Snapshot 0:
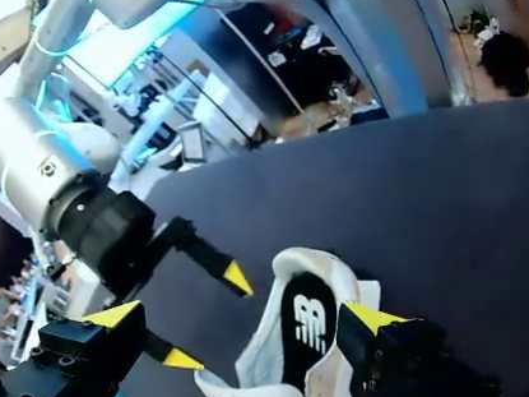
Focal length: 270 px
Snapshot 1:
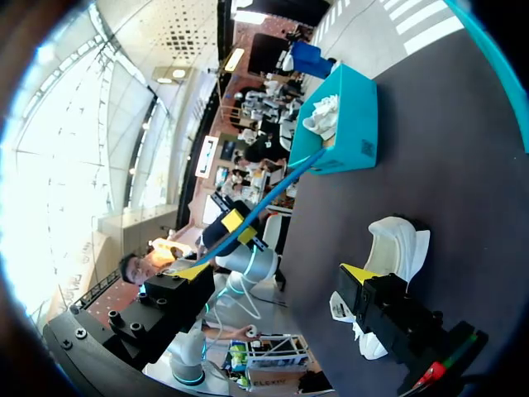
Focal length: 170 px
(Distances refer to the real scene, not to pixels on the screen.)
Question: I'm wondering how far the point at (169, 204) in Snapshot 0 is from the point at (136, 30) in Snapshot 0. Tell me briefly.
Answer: Roughly 104.5 centimeters.

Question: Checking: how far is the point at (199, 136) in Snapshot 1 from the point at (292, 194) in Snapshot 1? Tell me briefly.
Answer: I get 603.5 centimeters.

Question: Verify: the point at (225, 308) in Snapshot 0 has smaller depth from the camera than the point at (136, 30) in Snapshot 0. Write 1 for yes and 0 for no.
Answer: 1

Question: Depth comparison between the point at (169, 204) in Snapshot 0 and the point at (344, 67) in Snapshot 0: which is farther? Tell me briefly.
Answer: I think the point at (344, 67) in Snapshot 0.

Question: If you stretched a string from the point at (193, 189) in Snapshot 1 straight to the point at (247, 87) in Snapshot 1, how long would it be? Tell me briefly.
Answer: Estimated: 481.7 centimeters.

